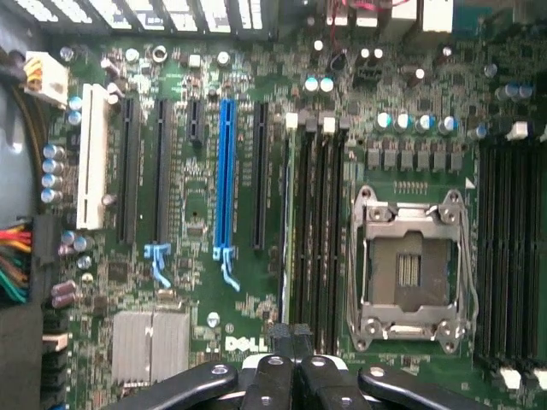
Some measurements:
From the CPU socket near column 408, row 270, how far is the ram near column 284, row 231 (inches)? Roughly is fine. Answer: Roughly 3 inches
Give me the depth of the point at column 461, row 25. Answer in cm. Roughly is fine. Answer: Roughly 21 centimetres
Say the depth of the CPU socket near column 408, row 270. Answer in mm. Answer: Roughly 213 millimetres
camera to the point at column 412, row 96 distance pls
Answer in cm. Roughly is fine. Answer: Roughly 22 centimetres
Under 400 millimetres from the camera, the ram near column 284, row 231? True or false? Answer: True
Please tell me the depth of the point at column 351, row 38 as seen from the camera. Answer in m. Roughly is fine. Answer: Roughly 0.22 metres
